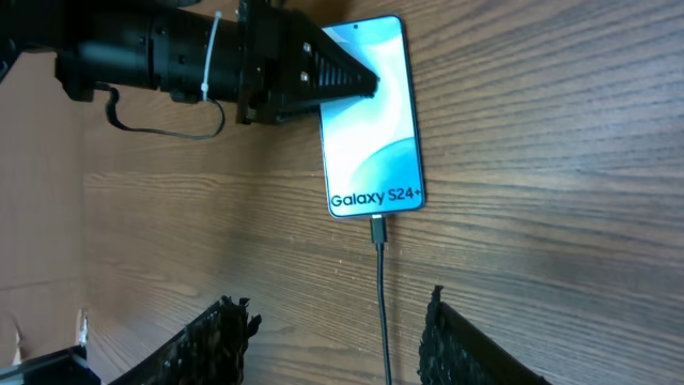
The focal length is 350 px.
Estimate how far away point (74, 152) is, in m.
0.75
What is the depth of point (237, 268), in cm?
42.5
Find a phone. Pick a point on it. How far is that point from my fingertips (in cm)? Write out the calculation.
Where the fingertips would meet: at (338, 318), depth: about 9.5 cm
Phone: at (369, 124), depth: about 28.2 cm
Forward = object depth - fingertip depth = 28.2 - 9.5 = 18.7 cm
Right of the fingertips: about 2.5 cm
Down from the fingertips: about -8.9 cm
Straight-line distance = sqrt(forward^2 + right^2 + down^2) = sqrt(18.7^2 + 2.5^2 + (-8.9)^2) = 20.9 cm
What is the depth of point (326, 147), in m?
0.29
